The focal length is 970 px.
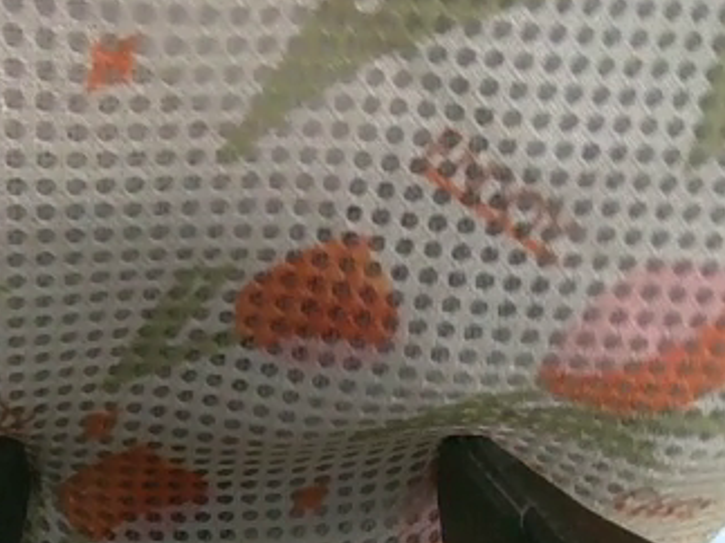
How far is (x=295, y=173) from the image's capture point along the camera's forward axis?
0.402 feet

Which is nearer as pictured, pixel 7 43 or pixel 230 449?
pixel 7 43

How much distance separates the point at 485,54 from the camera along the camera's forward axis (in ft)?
0.398

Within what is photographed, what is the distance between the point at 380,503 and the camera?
0.468ft

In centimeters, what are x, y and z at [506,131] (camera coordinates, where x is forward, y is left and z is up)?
(12.4, -1.7, 1.7)

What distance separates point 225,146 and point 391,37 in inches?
0.94

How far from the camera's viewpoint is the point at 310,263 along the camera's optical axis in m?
0.126

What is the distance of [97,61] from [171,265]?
0.088 ft

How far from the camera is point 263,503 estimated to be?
0.140 m

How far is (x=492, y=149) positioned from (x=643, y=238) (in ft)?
0.078

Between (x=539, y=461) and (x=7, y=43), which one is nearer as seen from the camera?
(x=7, y=43)

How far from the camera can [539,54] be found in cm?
12.2

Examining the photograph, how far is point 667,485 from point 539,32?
2.74 inches

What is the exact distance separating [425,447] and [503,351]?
0.019m

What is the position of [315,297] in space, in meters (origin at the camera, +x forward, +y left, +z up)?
(0.127, 0.006, -0.003)

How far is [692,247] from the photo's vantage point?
0.434 feet

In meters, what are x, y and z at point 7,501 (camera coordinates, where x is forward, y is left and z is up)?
(0.131, 0.050, -0.032)

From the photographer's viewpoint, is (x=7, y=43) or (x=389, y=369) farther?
(x=389, y=369)

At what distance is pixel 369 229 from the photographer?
0.126 metres

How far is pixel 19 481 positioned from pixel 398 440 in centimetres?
5.5

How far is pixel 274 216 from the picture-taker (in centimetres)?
12.4
